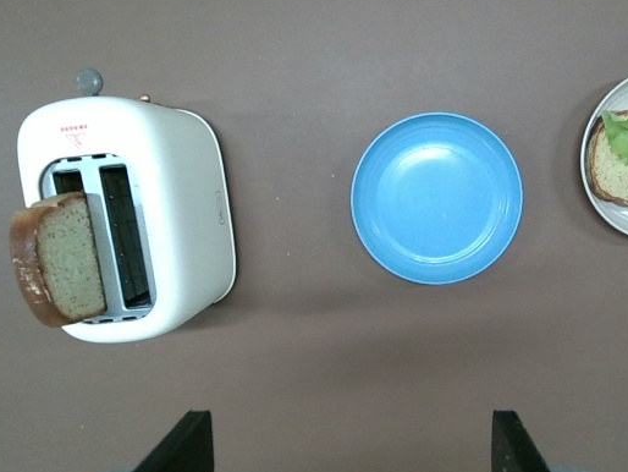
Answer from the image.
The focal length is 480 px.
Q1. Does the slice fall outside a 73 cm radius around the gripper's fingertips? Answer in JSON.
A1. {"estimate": false}

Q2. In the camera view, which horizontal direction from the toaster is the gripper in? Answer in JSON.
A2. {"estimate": "right"}

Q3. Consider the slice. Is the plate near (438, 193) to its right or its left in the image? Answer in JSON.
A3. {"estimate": "right"}

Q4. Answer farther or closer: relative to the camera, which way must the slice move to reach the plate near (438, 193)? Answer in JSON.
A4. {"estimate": "farther"}

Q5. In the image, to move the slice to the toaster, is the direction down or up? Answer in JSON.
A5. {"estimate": "up"}

